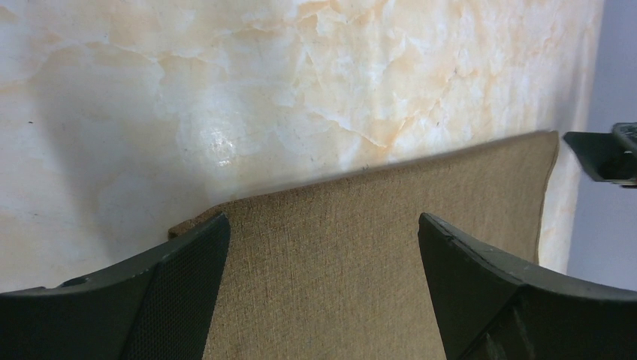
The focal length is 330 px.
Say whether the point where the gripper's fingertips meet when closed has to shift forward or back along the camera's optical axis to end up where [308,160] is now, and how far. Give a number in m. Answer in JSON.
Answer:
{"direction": "forward", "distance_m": 0.031}

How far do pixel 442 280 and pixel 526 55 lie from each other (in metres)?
0.33

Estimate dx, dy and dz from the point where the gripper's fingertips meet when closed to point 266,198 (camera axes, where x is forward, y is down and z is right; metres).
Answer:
(0.018, -0.010, -0.030)

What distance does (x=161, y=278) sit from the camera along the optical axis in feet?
0.28

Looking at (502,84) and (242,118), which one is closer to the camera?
(242,118)

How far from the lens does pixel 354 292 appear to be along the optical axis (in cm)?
22.5

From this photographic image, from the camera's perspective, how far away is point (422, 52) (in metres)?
0.23

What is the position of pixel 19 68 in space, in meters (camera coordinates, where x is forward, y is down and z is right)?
(0.102, -0.035, -0.097)

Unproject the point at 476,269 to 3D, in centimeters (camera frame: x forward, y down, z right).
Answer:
(9.2, 2.5, 4.3)

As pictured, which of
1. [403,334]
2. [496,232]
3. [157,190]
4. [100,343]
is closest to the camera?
[100,343]

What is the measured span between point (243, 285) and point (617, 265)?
30.22 inches

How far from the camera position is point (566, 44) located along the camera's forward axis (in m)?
0.42

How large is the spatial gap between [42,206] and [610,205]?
0.81 m

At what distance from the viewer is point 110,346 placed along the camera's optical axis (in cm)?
6.6

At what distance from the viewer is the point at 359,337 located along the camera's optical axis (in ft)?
0.78

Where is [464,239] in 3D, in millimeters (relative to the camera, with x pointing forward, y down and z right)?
(109, 20, 47)

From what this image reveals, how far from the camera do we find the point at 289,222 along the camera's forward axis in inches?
7.04

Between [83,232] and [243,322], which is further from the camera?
[243,322]

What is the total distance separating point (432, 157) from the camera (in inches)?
10.18

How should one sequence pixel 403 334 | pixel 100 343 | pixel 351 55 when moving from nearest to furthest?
pixel 100 343
pixel 351 55
pixel 403 334

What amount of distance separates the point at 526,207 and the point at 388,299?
27.3cm

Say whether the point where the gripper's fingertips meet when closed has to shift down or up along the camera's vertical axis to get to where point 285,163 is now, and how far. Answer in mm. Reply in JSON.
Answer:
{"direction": "up", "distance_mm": 28}

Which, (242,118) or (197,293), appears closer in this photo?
(197,293)

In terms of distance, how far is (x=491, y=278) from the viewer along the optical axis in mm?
84

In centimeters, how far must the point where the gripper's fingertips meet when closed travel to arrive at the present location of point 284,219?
3.5

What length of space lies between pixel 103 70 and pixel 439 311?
15.2 centimetres

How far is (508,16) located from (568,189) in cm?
36.4
